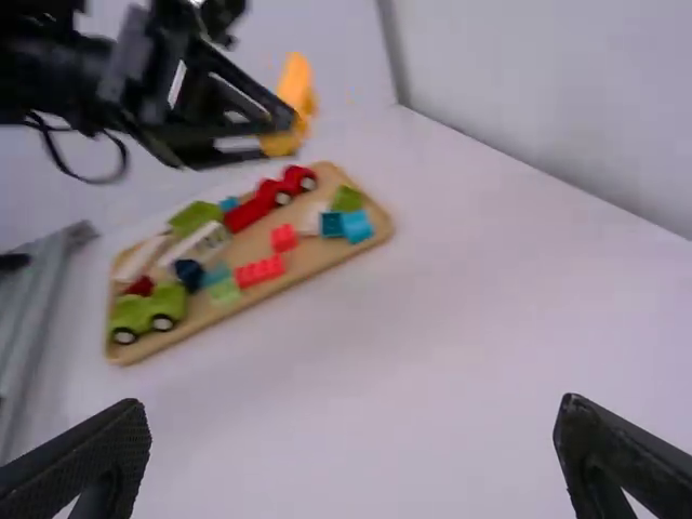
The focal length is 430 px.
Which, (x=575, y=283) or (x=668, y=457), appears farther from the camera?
(x=575, y=283)

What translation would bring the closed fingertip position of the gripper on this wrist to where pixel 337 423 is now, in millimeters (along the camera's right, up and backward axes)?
(-8, -96, -255)

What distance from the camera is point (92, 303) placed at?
601mm

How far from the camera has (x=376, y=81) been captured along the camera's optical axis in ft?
2.71

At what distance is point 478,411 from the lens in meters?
0.33

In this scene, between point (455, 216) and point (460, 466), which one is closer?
point (460, 466)

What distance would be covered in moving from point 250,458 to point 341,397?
0.293 feet

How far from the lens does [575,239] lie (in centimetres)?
43.7

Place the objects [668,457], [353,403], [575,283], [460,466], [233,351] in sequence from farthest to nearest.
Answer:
[233,351], [575,283], [353,403], [460,466], [668,457]

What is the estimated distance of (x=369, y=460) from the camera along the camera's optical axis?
0.32 meters

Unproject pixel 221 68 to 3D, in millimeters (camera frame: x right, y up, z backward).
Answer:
(-80, 124, -268)

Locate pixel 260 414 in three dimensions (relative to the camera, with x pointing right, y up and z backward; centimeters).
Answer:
(-7.8, -13.4, -37.8)

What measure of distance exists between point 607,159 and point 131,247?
2.291 ft

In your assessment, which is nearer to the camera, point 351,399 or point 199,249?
point 351,399

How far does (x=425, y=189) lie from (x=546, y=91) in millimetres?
188

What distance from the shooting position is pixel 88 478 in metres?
0.07

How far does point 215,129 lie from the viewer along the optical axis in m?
0.27

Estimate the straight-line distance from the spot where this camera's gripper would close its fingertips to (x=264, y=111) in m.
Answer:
0.23

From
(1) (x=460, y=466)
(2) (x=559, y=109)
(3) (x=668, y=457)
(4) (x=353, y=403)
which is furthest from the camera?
(2) (x=559, y=109)

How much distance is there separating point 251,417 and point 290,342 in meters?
0.09

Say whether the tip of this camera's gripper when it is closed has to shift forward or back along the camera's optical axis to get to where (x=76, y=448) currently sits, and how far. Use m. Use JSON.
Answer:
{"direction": "back", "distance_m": 0.023}

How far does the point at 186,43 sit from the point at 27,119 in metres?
0.14

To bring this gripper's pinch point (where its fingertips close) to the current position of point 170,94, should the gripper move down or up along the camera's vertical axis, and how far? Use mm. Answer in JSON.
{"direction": "up", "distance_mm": 136}

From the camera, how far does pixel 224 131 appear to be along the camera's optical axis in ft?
0.87

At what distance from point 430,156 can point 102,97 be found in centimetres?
49.0

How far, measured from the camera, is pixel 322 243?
548 mm

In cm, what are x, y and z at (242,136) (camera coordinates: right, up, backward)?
(-6.8, 8.4, -27.7)
